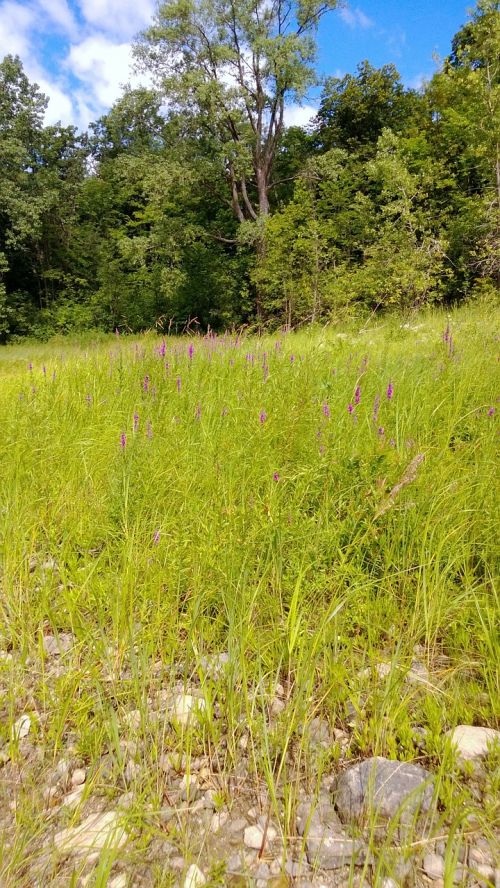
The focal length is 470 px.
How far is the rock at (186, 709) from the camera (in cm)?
153.5
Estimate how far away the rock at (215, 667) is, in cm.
166.0
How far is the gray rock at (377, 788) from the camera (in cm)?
126.2
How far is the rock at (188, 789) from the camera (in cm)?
133.4
